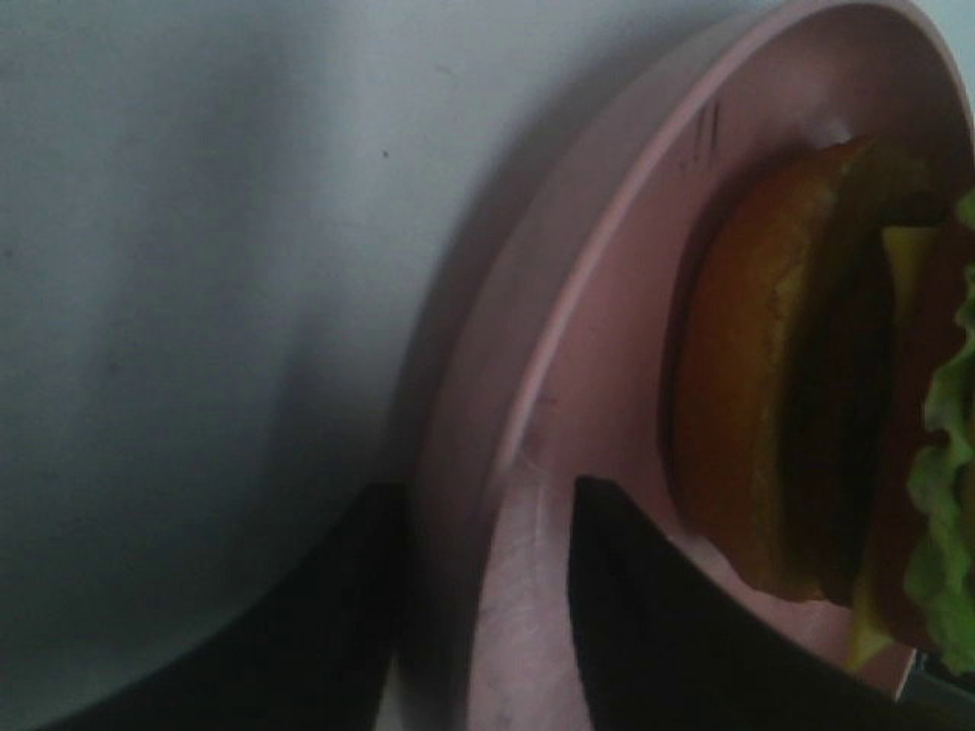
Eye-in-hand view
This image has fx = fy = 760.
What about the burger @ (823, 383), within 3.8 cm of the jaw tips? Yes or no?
No
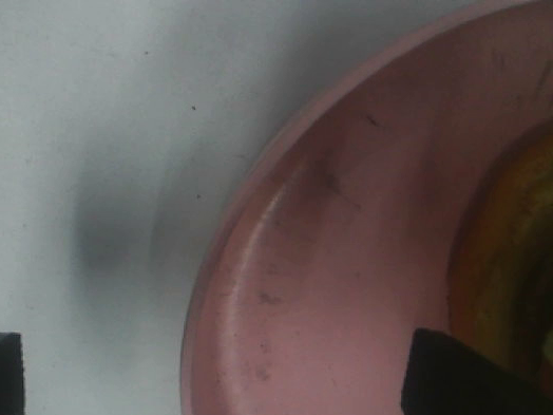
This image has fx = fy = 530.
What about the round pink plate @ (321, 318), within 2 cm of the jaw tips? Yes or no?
No
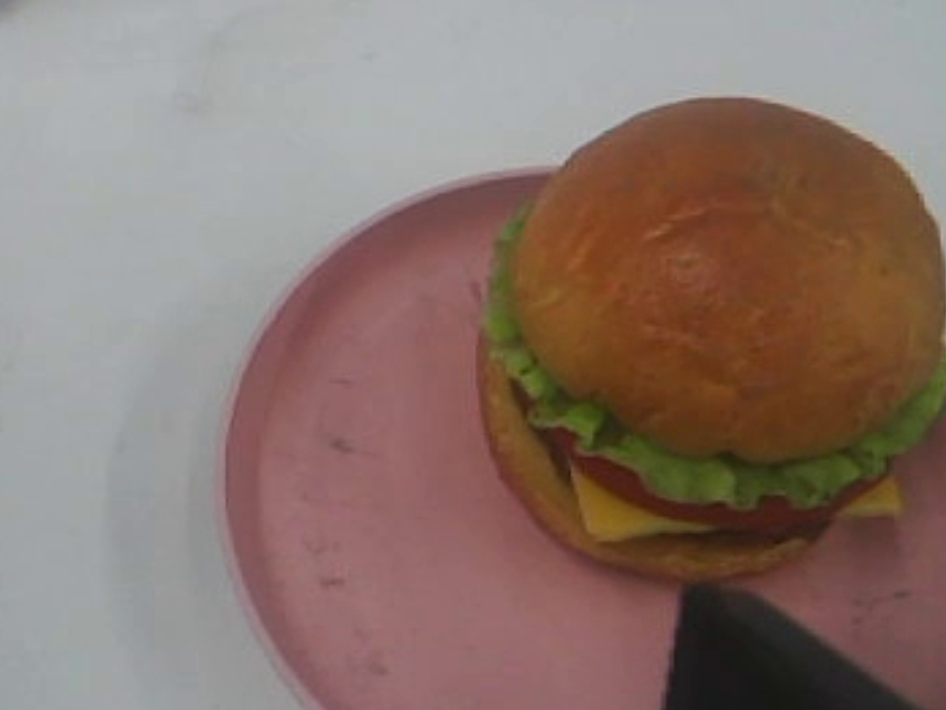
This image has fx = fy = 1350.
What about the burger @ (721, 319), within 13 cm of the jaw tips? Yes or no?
No
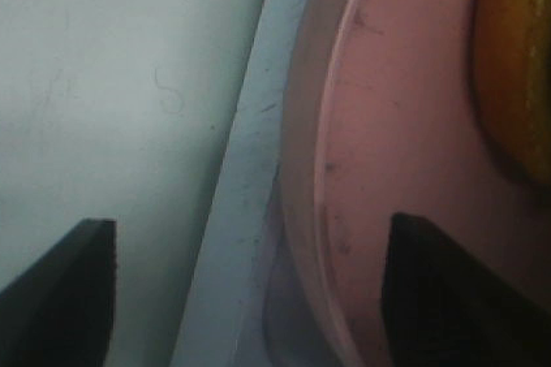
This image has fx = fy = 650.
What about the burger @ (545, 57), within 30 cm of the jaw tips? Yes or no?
Yes
